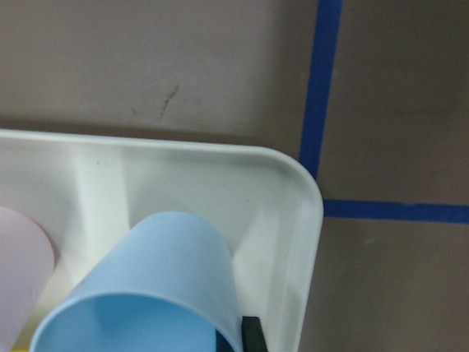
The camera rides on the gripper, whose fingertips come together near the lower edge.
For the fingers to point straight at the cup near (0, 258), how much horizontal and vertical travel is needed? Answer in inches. Translate 4.2 in to the left and 1.2 in up.
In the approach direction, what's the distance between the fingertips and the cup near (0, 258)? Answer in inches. Looks like 0.5 in.
